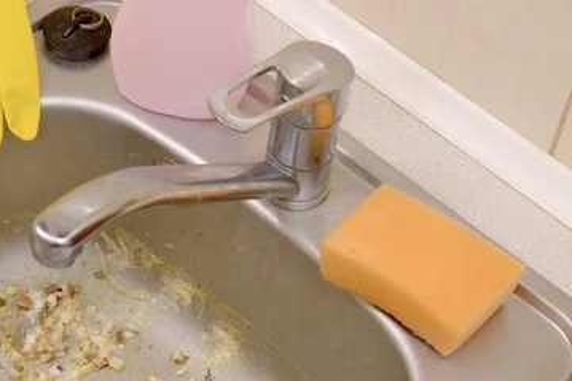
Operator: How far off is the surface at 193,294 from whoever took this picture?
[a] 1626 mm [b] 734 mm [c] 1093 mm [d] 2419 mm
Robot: c
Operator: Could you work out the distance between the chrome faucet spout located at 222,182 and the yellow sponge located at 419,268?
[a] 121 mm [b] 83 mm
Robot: a
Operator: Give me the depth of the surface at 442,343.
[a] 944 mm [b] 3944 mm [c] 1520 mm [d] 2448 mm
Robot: a
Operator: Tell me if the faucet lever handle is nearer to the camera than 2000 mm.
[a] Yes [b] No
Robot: a
